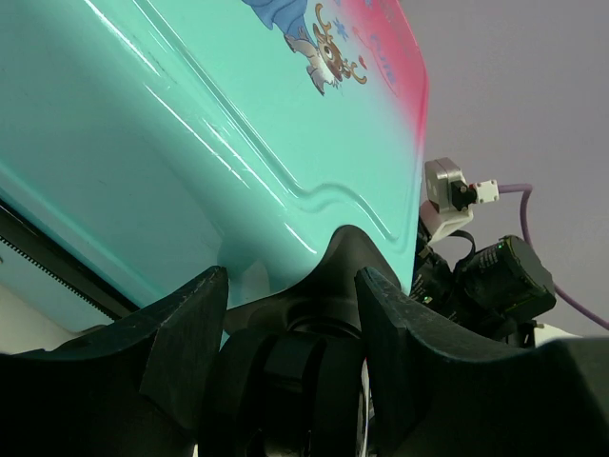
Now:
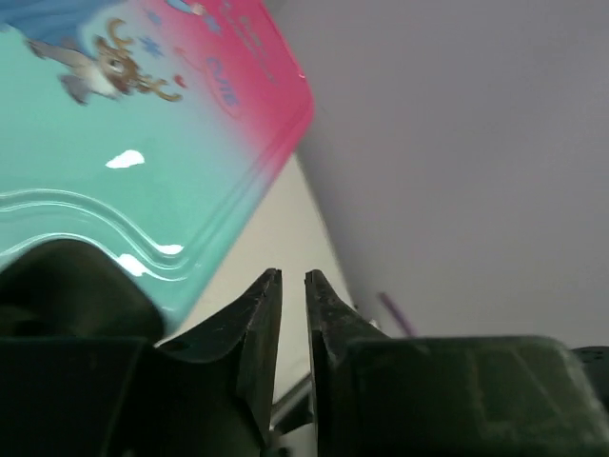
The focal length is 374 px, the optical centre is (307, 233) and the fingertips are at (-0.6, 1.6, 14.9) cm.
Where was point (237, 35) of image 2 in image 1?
[380, 7]
